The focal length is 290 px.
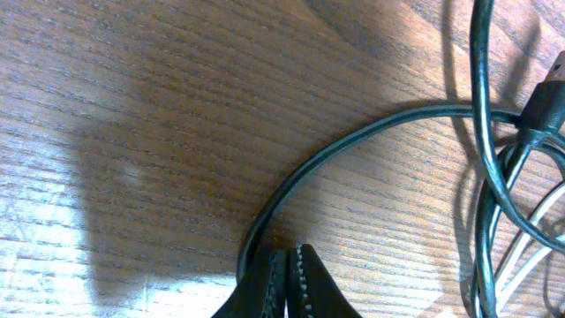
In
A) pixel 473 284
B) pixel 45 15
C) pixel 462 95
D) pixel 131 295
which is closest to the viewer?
pixel 45 15

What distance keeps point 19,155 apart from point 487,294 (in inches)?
6.97

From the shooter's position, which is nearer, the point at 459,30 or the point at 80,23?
the point at 80,23

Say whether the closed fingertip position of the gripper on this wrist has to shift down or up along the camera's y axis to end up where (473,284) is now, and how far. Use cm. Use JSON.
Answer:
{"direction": "down", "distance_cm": 2.4}

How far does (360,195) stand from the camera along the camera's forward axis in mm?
102

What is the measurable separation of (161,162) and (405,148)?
82 mm

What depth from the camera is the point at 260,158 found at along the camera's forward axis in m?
0.088

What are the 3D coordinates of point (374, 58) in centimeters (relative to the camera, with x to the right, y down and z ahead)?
(2.9, -3.2, 9.2)

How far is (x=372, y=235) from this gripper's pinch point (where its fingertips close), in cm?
3.7

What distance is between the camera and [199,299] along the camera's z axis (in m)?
0.092

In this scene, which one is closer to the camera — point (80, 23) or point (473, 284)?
point (80, 23)

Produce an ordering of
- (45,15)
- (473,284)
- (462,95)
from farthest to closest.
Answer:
(473,284)
(462,95)
(45,15)

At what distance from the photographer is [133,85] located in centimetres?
7.4

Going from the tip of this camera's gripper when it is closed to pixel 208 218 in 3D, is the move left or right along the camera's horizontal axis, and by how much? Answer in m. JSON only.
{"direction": "left", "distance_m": 0.022}

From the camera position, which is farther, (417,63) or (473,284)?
(473,284)

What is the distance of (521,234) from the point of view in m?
0.133

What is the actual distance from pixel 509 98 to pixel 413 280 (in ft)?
0.273

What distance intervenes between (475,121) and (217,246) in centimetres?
9.9

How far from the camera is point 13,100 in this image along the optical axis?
67 millimetres

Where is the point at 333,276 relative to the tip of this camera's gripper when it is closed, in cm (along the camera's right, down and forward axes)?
(1.9, 1.0, 1.1)

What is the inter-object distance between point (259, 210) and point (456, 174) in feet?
0.264

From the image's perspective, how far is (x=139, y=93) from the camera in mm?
75

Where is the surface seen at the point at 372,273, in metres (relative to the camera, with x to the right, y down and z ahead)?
(0.034, 0.045, 0.112)

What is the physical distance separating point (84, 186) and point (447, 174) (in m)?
0.123

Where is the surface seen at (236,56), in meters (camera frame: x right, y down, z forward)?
(-0.014, -0.029, 0.080)

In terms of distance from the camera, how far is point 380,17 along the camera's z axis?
0.090 m

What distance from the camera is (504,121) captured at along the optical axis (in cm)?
11.2
